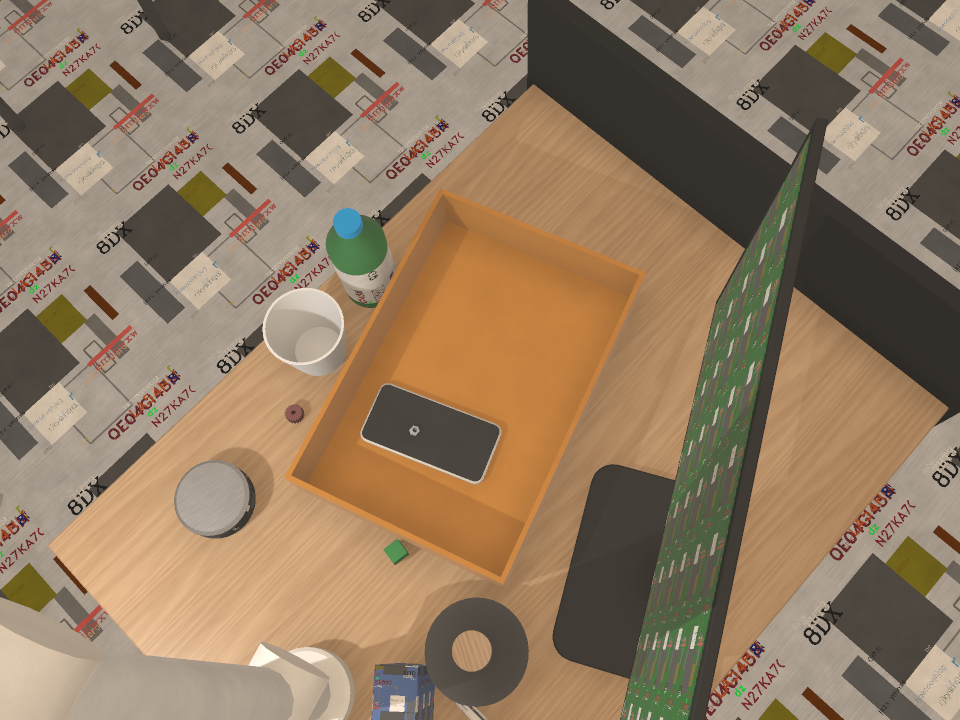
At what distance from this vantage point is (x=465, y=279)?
3.708ft

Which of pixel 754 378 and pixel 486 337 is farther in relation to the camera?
pixel 486 337

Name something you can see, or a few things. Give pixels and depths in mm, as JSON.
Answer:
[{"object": "gear", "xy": [291, 413], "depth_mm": 1081}, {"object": "can", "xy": [214, 499], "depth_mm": 1029}]

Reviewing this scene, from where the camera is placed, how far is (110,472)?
5.916 ft

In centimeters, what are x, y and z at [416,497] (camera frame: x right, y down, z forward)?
(-7.2, 15.6, 105.2)

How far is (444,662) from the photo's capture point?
745 mm

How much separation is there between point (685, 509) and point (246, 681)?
39.4cm

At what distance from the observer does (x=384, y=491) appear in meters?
1.05

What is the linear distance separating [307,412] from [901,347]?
26.88 inches

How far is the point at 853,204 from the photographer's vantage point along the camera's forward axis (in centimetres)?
190.5

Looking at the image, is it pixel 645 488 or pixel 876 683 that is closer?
pixel 645 488

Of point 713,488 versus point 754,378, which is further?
point 713,488

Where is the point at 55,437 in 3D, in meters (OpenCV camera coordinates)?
(-0.840, 0.153, 1.830)

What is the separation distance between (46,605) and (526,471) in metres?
1.15

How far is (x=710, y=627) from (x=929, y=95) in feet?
5.86

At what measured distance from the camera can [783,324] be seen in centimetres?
62.0

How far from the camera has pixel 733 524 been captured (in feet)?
1.91

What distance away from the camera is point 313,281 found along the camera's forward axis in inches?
75.08
